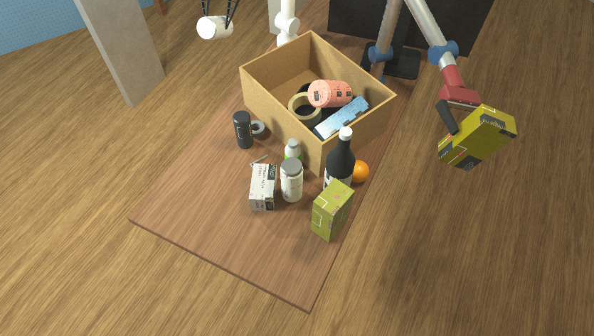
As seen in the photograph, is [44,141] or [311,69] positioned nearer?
[311,69]

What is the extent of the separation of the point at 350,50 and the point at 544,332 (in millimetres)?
1565

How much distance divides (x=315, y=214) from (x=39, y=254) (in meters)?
1.718

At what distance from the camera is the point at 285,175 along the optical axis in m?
1.029

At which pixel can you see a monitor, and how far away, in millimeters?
(445,11), 1266 millimeters

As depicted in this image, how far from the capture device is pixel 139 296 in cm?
186.2

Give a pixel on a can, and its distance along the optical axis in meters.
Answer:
(213, 28), 1.130 meters

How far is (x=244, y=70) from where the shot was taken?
47.61 inches

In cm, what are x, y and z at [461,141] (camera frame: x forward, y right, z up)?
(93.5, 39.9, 6.6)

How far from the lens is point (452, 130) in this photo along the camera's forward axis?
0.954m

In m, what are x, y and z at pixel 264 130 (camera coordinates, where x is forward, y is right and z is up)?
(1.280, -0.109, 0.126)

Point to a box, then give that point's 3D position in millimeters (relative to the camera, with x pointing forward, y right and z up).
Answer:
(263,187), at (1087, -95, -56)

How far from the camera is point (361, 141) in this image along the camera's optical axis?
3.978ft

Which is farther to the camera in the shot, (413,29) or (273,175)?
(413,29)

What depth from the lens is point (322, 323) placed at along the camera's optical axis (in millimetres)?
1797

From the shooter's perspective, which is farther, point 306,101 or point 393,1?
point 306,101

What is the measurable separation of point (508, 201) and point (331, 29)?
1.468 metres

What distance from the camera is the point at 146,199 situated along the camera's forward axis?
114.3 cm

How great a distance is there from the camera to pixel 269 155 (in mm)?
1234

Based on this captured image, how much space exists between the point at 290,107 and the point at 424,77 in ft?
6.067
